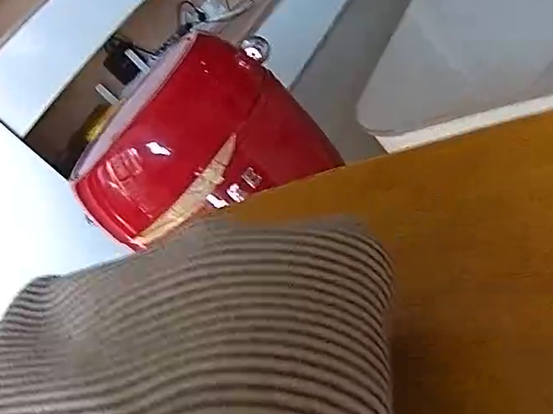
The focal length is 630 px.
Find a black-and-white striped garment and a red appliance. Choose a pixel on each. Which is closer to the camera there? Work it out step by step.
Black-and-white striped garment: pixel (238, 344), depth ≈ 13.9 cm
Red appliance: pixel (206, 132), depth ≈ 58.9 cm
Depths: 13.9 < 58.9
Answer: black-and-white striped garment
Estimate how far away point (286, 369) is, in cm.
13.5
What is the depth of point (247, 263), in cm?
15.6
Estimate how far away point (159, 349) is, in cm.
14.7
